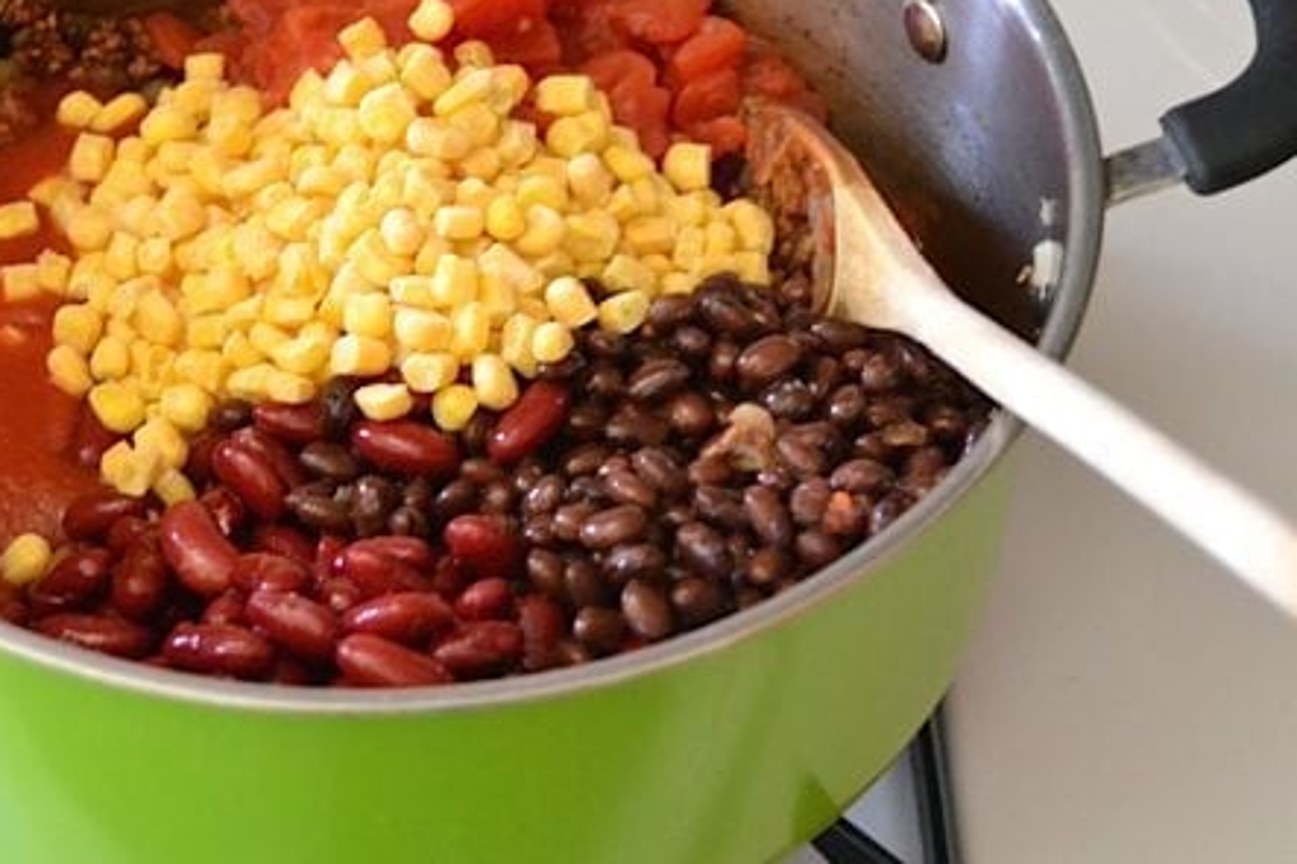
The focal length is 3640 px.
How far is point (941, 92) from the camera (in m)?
0.737
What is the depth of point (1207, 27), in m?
0.791
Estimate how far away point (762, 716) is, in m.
0.598
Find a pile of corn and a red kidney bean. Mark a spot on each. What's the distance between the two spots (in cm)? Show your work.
Pile of corn: pixel (352, 238), depth ≈ 72.0 cm
Red kidney bean: pixel (385, 663), depth ≈ 62.9 cm
Offset across the image ≈ 7.5 cm
Depth offset = 72.0 - 62.9 = 9.1 cm
Total distance = sqrt(offset across the image^2 + depth offset^2) = sqrt(7.5^2 + 9.1^2) = 11.8 cm
